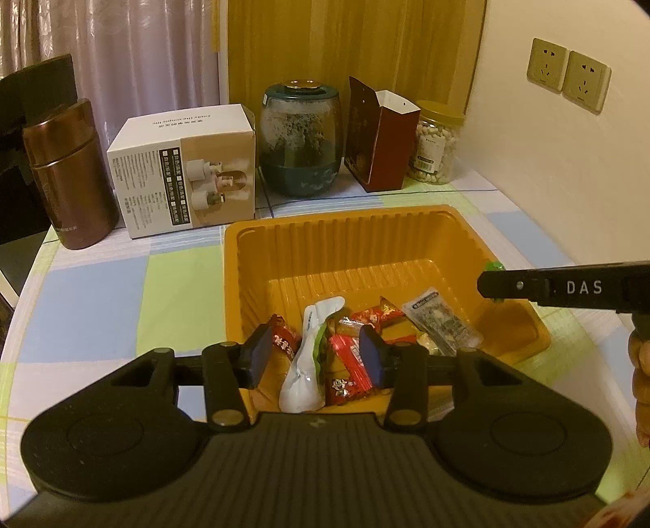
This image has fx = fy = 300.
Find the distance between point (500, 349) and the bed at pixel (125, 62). I don't see any bed in this image.
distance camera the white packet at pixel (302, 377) 8.8 inches
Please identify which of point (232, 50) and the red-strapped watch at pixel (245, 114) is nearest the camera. I can't spot any red-strapped watch.
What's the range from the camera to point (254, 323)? 9.8 inches
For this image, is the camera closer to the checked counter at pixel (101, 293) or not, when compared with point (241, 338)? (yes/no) no
